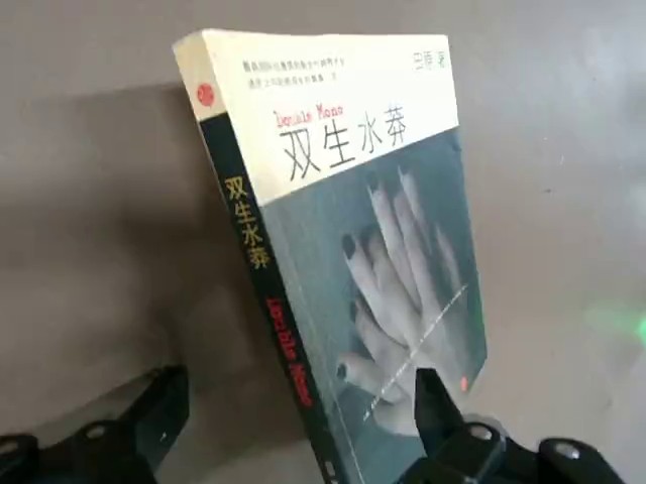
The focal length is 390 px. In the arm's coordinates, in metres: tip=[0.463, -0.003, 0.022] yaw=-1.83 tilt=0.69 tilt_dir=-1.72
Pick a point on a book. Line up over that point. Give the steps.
Book: pixel (373, 252)
Where the gripper would land: (304, 374)
Offset right in the image ≈ 0.030 m
Offset up in the image ≈ 0.047 m
Image right, in the arm's axes = (cos(yaw), sin(yaw)) = (cos(-1.83), sin(-1.83)) = (-0.256, -0.967)
Image up, in the arm's axes = (-sin(yaw), cos(yaw)) = (0.967, -0.256)
Move = offset right × image right + offset up × image up = 0.030 × (-0.256, -0.967) + 0.047 × (0.967, -0.256) = (0.038, -0.041) m
Goal = tip + move = (0.463, -0.003) + (0.038, -0.041) = (0.501, -0.044) m
Length of the move = √(0.038² + (-0.041)²) = 0.056 m
Already lined up (within 0.02 m)? 0.056 ≥ 0.02, so no
